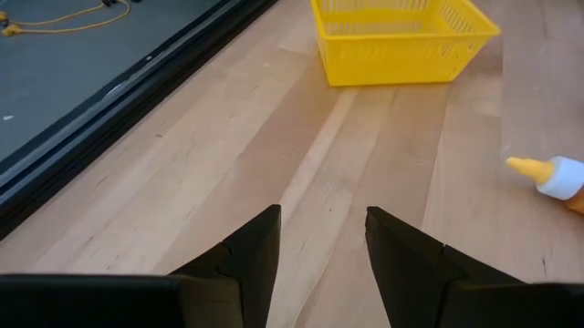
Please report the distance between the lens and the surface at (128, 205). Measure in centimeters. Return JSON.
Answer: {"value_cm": 20.1}
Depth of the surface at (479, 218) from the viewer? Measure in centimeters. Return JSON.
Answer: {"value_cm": 19.9}
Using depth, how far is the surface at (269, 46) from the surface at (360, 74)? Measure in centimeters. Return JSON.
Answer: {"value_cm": 11.8}
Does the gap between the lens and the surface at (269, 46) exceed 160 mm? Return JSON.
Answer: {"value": true}
